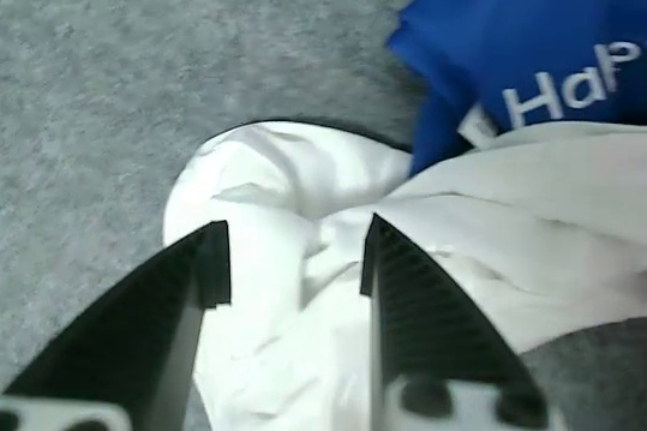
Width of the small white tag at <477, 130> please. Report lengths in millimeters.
about 13 mm
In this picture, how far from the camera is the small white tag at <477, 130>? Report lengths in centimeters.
about 20.4 cm
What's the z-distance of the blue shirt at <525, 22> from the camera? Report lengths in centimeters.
about 19.0 cm
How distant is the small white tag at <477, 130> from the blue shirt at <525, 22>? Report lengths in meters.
about 0.041 m
